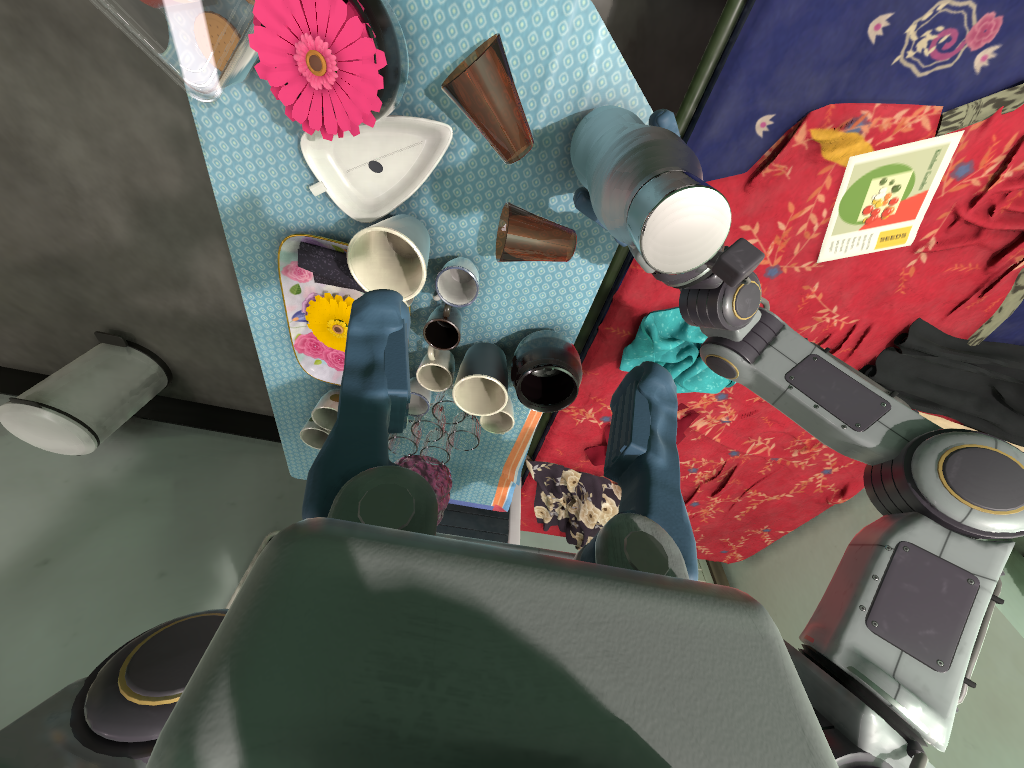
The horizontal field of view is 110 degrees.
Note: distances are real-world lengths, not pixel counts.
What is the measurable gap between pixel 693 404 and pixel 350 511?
997 mm

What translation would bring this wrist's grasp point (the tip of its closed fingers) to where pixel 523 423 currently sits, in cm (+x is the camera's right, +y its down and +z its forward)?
(1.9, 8.6, 56.8)

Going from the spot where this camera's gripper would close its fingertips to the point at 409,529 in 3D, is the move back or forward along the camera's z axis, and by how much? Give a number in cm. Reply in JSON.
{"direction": "back", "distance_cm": 6.1}

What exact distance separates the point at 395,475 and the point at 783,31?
0.74 meters

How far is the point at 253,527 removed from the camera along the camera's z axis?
1.29 m

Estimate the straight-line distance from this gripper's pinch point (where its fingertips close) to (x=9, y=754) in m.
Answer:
0.30

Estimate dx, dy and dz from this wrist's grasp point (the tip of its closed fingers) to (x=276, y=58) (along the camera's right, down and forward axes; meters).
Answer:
(-0.186, -0.243, 0.159)

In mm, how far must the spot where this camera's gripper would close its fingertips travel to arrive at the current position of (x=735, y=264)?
237

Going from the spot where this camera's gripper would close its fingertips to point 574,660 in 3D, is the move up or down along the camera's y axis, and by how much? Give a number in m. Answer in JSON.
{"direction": "down", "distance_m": 0.042}

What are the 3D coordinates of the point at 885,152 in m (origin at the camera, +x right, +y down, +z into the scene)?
(0.578, -0.358, 0.559)

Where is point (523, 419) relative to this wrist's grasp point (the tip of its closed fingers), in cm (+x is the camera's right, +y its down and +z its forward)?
(1.9, 7.8, 56.0)

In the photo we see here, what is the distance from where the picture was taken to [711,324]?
0.38m

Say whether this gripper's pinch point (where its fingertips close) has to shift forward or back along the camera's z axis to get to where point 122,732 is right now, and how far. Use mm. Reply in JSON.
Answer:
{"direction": "forward", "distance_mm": 56}

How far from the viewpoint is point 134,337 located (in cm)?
136.4

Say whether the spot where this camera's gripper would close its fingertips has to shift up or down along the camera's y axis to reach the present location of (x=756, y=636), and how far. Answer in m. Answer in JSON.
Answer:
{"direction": "down", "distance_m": 0.045}

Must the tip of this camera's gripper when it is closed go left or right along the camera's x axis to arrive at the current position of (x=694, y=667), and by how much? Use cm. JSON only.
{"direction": "right", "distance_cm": 2.0}

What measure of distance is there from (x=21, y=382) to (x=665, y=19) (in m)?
2.52

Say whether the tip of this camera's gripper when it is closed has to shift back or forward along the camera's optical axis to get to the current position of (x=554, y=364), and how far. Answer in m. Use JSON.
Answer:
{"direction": "forward", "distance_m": 0.359}

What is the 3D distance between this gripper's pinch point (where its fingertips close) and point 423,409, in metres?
0.51

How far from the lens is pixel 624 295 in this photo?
0.74m
